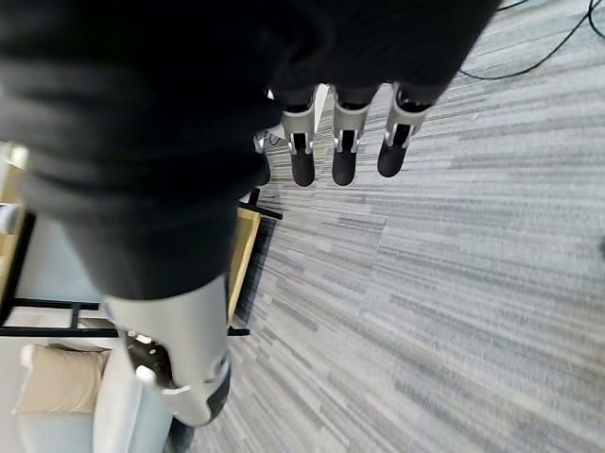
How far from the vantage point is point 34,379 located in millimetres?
1404

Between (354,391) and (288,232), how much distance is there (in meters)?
0.63

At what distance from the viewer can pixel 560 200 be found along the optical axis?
1.799ft

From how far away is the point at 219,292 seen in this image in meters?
0.06

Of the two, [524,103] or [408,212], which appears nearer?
[524,103]

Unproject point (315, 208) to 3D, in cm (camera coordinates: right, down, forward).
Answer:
(9.6, -12.9, 111.8)

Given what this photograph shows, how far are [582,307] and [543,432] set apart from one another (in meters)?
0.22

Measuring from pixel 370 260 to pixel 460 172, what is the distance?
319mm

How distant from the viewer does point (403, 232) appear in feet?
2.61

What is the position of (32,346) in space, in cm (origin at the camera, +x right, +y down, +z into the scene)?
(-123.5, 50.0, 142.0)

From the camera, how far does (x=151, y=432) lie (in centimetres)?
129.6

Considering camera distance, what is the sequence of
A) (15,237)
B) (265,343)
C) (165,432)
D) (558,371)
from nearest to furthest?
(558,371) → (15,237) → (265,343) → (165,432)

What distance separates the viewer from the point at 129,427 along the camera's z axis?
1239 millimetres

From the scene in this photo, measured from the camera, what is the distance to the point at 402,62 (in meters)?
0.06

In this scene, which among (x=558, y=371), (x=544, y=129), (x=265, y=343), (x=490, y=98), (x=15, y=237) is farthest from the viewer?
(x=265, y=343)

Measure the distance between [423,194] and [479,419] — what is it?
504 mm

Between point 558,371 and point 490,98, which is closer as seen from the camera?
point 558,371

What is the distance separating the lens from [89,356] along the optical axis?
59.95 inches

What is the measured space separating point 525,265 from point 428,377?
307mm

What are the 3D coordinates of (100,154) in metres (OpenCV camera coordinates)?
(-0.027, -0.013, 0.042)

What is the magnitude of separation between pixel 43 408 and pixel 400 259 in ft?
5.91

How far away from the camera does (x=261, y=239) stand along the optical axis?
4.570 ft

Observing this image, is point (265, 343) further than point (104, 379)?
No
